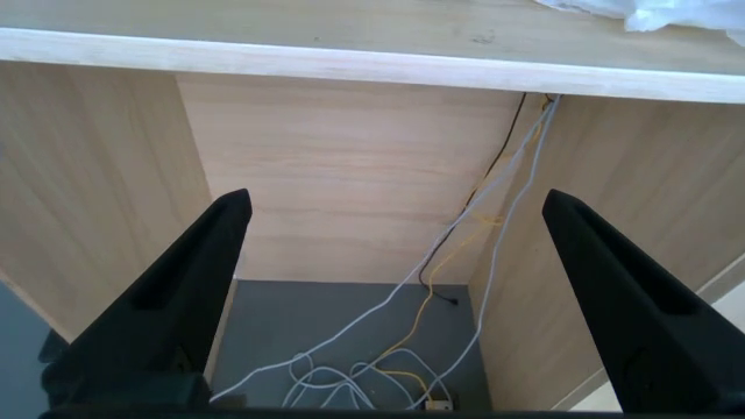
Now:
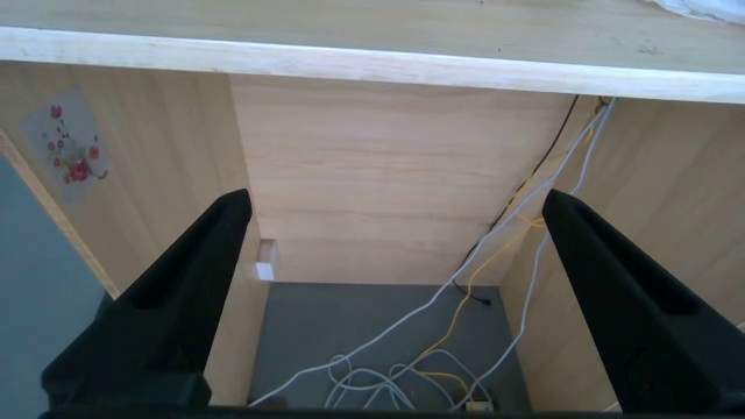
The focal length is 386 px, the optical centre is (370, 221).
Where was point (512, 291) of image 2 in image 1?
[476, 290]
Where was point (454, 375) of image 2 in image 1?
[414, 374]
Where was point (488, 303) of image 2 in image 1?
[455, 302]
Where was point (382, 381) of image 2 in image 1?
[342, 379]
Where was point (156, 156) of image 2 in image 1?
[69, 148]
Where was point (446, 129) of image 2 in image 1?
[396, 127]
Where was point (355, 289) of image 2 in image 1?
[321, 287]
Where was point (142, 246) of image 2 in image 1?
[49, 236]
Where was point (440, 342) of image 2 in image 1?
[403, 341]
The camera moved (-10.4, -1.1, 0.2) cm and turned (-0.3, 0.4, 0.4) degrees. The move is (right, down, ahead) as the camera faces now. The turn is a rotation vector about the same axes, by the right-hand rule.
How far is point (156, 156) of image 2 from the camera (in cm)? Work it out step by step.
Match in image 1: (69, 148)
Lens distortion: small
Corrected for the turn = (69, 148) rotated by (0.3, -0.4, -0.4) degrees = (64, 148)
Parallax in x = 64 - 156 = -92 px
Pixels from centre = 64 - 370 = -306 px
Depth = (focal length * move right - pixels from centre * move ahead) / parallax = (386 * (-10.4) - (-306) * 0.2) / (-92) = (-4014.4 - (-61.2)) / (-92) = -3953.2 / (-92) = 43.0 cm
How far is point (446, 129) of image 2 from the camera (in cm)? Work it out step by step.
Match in image 1: (396, 127)
Lens distortion: small
Corrected for the turn = (396, 127) rotated by (0.3, -0.4, -0.4) degrees = (393, 125)
Parallax in x = 393 - 446 = -53 px
Pixels from centre = 393 - 370 = 23 px
Depth = (focal length * move right - pixels from centre * move ahead) / parallax = (386 * (-10.4) - 23 * 0.2) / (-53) = (-4014.4 - 4.6) / (-53) = -4019 / (-53) = 75.8 cm
